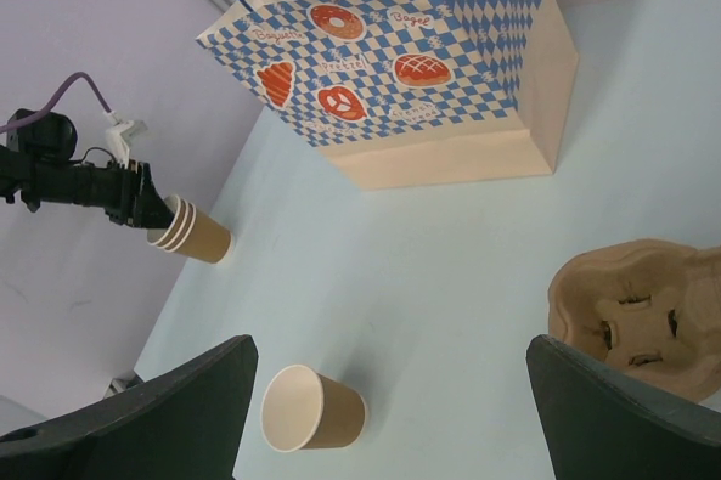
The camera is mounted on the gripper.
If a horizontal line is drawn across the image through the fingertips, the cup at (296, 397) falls below it.
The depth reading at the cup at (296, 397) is 51 centimetres.
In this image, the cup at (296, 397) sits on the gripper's left.
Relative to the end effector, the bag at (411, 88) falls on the right.
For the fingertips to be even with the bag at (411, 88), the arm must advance 33 centimetres.
